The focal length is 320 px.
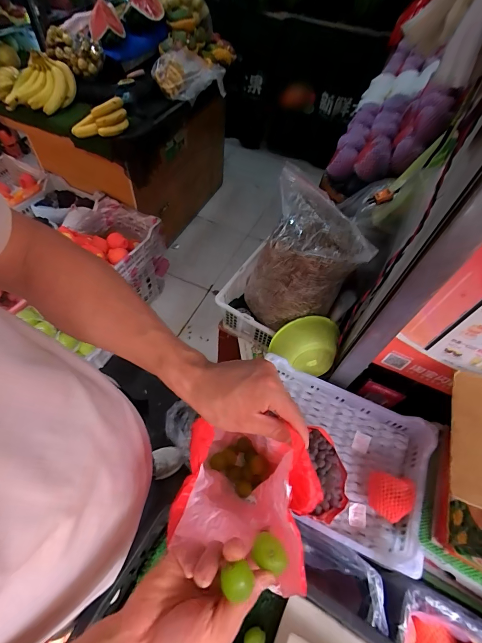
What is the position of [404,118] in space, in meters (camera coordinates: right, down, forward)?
(0.544, -0.677, 1.052)

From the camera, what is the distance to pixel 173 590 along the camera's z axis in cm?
27.4

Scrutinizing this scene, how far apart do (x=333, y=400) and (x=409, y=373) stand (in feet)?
0.66

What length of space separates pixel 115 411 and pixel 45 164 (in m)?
1.93

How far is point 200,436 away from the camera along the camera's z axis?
1.086ft

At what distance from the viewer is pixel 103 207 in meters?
1.67

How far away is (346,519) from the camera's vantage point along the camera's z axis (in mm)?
716

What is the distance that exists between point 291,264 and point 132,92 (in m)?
1.29

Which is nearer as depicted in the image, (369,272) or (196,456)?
(196,456)

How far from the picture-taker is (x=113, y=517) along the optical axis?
1.062ft

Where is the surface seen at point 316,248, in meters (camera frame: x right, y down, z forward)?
(0.177, -0.170, 0.738)

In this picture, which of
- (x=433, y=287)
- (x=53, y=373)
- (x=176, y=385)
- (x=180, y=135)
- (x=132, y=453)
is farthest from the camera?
(x=180, y=135)

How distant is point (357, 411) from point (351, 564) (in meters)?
0.34

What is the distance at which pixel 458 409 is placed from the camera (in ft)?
1.96

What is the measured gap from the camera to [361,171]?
3.139 feet

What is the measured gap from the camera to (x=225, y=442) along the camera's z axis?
0.60 meters

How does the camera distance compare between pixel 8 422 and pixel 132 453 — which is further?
pixel 132 453

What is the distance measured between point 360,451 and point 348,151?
90.1 cm

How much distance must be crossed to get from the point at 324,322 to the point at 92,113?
1248 millimetres

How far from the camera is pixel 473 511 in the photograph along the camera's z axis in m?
0.62

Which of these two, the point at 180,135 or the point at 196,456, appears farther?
the point at 180,135

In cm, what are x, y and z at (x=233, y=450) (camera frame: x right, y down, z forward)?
(-1.4, 24.3, 59.4)

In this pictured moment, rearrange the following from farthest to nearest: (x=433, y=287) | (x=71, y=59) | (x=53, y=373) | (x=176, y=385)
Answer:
(x=71, y=59) > (x=433, y=287) > (x=176, y=385) > (x=53, y=373)
